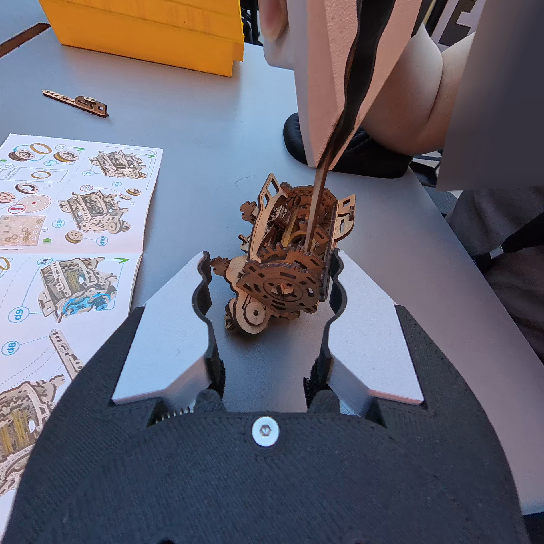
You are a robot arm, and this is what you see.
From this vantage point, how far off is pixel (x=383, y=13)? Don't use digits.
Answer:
Nine centimetres.
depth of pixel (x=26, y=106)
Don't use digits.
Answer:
Twenty-six centimetres.
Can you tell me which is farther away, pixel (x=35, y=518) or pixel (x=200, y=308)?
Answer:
Pixel (x=200, y=308).
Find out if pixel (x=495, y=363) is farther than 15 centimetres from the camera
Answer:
Yes.
